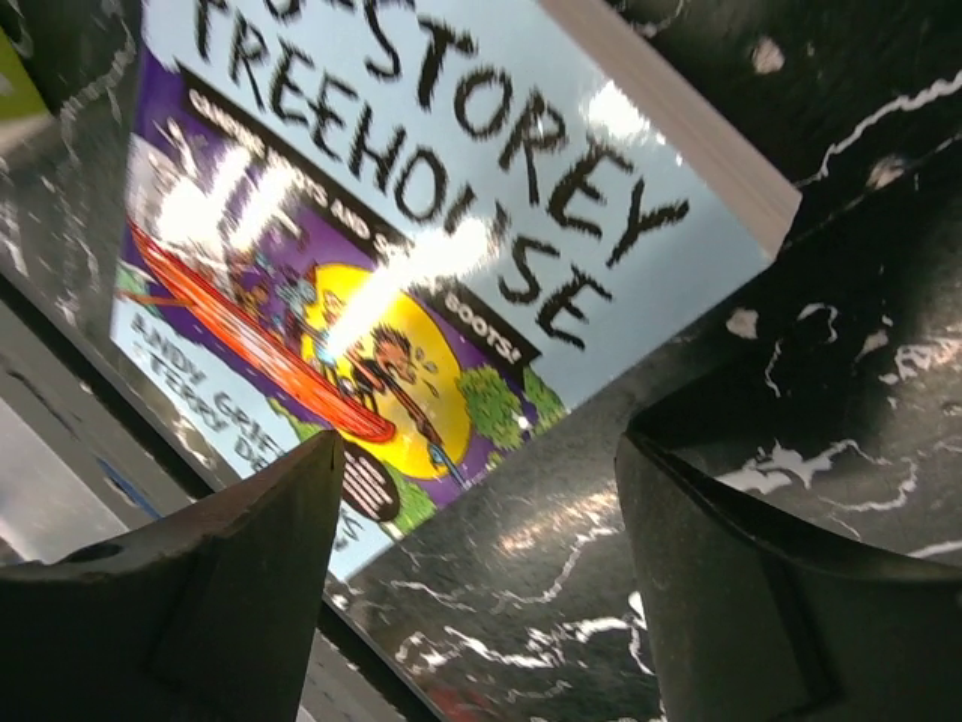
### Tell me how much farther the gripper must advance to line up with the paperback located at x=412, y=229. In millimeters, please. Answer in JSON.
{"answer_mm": 18}

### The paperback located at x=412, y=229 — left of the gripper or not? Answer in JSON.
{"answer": true}

